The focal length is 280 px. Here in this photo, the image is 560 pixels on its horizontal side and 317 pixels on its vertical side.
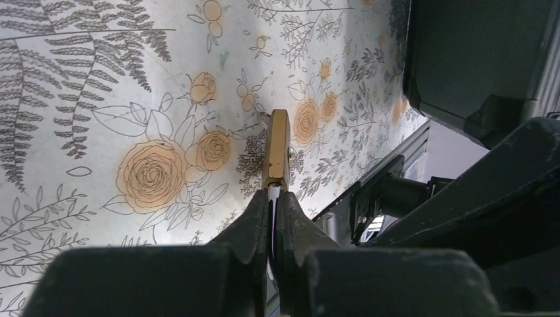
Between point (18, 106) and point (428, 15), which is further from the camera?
point (428, 15)

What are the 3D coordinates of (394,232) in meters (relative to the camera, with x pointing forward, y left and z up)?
(0.128, -0.051, -0.032)

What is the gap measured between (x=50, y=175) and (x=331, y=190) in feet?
0.87

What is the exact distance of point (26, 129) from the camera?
0.358 feet

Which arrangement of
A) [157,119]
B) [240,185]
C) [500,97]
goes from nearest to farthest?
[157,119], [240,185], [500,97]

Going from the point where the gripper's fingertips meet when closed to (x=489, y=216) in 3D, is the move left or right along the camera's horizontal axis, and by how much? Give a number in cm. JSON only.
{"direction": "right", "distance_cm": 8.4}

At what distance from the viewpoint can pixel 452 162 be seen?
2.179 ft

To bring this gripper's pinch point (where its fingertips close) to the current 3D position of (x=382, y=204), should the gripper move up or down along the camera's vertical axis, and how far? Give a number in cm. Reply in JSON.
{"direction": "down", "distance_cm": 4.7}

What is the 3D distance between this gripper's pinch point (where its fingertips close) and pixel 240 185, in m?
0.07

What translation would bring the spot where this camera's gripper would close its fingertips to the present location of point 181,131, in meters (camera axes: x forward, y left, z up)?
(0.013, 0.055, 0.036)

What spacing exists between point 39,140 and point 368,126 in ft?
1.12

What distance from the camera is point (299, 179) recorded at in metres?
0.27

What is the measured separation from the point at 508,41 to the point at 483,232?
0.20 metres

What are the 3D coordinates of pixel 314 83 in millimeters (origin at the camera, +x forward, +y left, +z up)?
(257, -30, 71)

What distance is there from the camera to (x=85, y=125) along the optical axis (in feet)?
0.41

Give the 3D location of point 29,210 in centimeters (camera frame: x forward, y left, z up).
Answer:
(11.4, 10.3, -2.0)

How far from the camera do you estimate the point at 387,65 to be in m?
0.39

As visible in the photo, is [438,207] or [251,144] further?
[251,144]

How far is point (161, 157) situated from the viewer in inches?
6.12

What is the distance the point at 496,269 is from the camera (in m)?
0.10

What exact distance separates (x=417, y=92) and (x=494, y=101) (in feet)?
0.54

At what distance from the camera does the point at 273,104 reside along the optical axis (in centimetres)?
22.0

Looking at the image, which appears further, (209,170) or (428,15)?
(428,15)

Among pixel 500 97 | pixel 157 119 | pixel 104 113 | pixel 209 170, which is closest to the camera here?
pixel 104 113

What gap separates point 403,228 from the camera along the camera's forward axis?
0.415 feet

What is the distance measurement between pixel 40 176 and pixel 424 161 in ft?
2.43

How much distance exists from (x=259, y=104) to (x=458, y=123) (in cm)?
21.6
